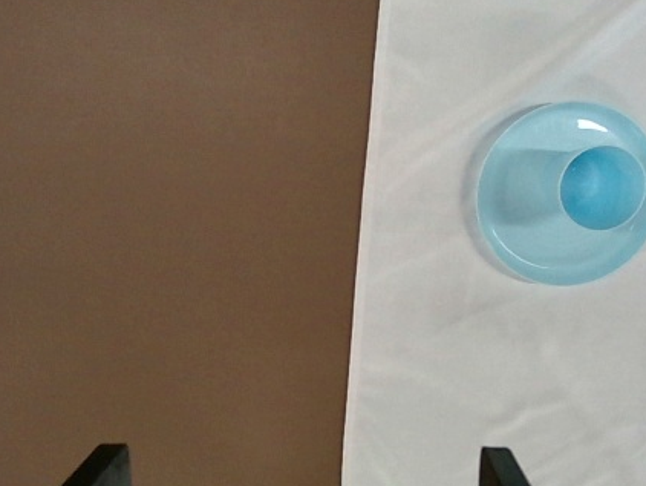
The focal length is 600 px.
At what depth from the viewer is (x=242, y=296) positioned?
0.645 m

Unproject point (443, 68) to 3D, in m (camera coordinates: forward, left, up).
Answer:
(0.582, -0.118, 0.171)

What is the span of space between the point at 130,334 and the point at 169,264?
0.095m

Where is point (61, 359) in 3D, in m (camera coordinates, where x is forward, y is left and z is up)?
(0.676, 0.295, -0.132)

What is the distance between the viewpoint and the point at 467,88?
584mm

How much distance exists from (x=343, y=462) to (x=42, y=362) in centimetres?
36.2

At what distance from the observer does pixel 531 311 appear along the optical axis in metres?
0.623

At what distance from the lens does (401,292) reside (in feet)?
2.065

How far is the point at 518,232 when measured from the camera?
0.602m

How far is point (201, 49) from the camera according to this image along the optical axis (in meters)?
0.597

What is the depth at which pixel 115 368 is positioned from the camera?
0.673 metres

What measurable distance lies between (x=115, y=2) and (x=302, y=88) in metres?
0.202

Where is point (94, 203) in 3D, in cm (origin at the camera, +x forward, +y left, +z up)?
(63.6, 24.2, 4.2)

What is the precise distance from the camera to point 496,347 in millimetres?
634

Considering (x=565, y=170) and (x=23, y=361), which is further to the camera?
(x=23, y=361)

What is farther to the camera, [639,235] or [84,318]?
[84,318]

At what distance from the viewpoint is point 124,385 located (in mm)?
677

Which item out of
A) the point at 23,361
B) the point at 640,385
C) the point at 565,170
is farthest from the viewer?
the point at 23,361

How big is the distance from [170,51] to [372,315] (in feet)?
1.116

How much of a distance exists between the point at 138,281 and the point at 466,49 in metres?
0.417

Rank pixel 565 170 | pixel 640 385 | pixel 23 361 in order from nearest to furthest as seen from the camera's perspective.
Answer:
pixel 565 170
pixel 640 385
pixel 23 361

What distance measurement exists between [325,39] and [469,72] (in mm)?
145

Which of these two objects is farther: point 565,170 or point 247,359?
point 247,359
